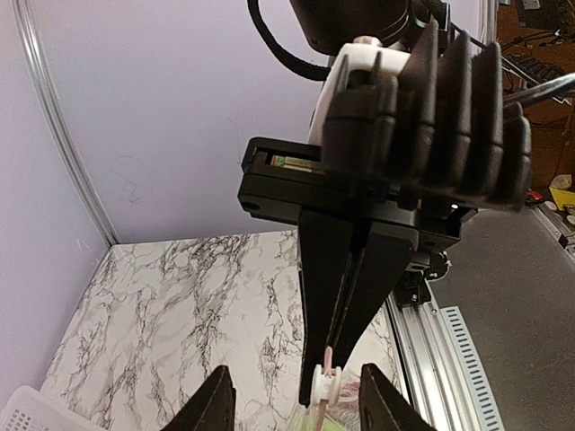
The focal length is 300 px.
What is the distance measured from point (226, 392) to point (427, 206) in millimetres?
105

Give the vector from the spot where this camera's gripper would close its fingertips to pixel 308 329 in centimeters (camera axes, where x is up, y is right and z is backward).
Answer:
(1.3, 0.5, -1.6)

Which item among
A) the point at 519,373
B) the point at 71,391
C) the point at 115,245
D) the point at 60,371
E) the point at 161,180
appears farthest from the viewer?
the point at 115,245

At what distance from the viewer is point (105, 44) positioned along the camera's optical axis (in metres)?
0.502

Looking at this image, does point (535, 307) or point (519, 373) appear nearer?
point (519, 373)

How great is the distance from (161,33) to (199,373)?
0.660 metres

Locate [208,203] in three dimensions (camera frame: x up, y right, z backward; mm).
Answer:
(46, -212, -743)

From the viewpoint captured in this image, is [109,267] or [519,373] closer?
[519,373]

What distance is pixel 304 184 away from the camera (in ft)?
0.368

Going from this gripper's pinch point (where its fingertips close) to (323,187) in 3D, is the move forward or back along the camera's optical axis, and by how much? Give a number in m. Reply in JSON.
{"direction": "forward", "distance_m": 0.019}

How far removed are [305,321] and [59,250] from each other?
75.0 cm

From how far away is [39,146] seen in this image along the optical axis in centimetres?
53.5

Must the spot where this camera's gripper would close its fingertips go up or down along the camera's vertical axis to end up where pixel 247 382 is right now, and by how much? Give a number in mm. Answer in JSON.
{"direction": "down", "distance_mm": 209}

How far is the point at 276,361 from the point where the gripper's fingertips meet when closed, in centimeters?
42.1

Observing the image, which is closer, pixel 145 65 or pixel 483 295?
pixel 483 295

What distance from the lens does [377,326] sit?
500 mm

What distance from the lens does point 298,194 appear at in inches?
4.40

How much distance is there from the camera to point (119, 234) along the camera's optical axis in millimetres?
801

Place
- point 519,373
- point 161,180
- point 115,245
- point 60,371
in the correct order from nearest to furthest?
1. point 519,373
2. point 60,371
3. point 161,180
4. point 115,245

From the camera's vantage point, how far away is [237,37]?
52.1 centimetres

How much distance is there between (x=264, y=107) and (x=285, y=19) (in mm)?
192

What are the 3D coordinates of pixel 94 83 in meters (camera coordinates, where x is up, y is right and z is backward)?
(0.320, -0.462, -0.552)

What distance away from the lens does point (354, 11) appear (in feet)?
0.340

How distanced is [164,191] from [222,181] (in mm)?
158

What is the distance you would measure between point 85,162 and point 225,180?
397 millimetres

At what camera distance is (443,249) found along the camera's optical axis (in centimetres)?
14.0

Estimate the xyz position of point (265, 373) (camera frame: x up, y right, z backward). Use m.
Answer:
(-0.249, -0.046, -0.456)
